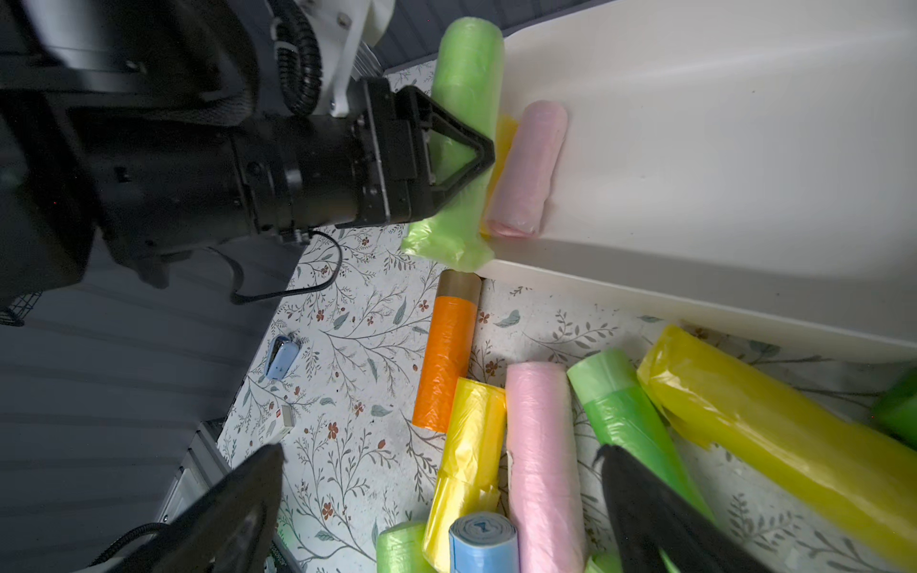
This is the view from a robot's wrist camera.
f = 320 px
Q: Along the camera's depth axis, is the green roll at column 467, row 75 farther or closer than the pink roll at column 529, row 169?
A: closer
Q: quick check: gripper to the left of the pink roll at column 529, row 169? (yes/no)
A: yes
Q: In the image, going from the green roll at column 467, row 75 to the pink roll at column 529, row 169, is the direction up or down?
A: down
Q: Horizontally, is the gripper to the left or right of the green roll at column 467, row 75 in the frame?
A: left
